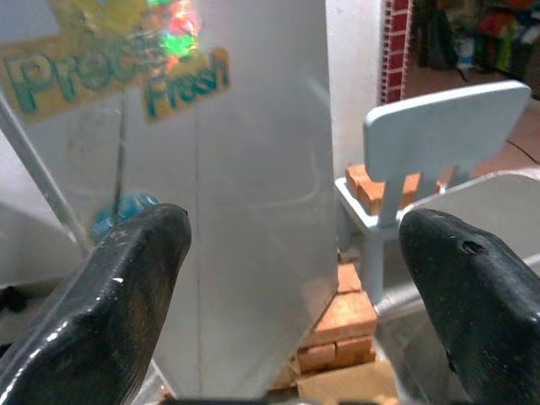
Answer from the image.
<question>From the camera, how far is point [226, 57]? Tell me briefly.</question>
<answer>About 35.7 cm from the camera.</answer>
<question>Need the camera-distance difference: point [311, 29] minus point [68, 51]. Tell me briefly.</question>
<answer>Roughly 25.6 cm.</answer>
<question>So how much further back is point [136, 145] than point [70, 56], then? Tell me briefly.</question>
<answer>5.2 cm farther.</answer>
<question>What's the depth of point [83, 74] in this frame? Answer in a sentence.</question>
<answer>It's about 24.2 cm away.</answer>
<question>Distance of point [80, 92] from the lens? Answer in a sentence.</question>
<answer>It's roughly 24.1 cm from the lens.</answer>
